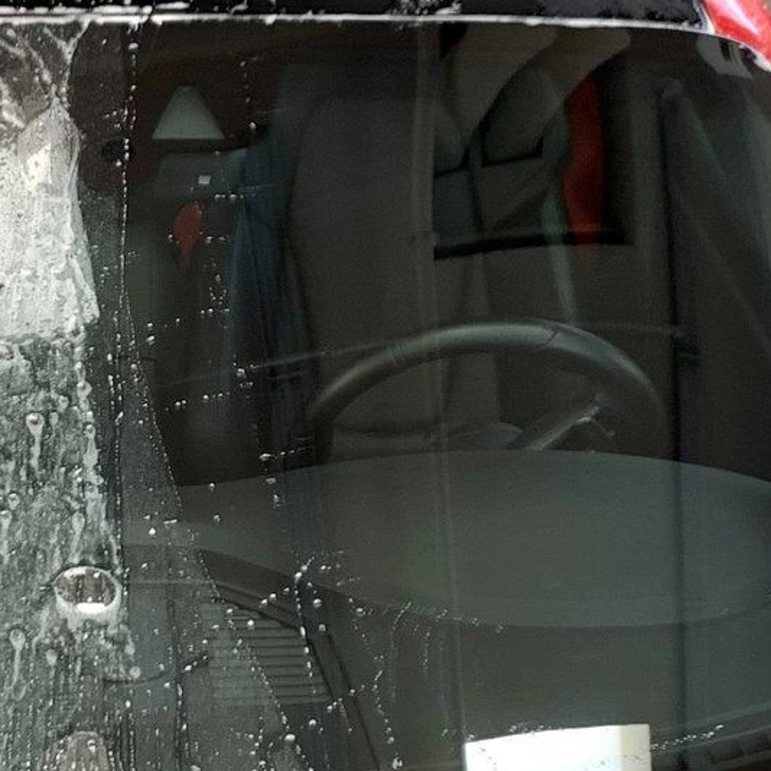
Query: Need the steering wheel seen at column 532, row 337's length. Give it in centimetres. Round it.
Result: Probably 31 centimetres.
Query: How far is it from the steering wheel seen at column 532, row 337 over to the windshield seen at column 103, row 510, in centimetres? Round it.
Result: ~47 centimetres
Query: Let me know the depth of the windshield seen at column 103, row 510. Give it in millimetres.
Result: Maybe 2276 millimetres.
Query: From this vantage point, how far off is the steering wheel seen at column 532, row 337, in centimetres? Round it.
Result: Maybe 243 centimetres.
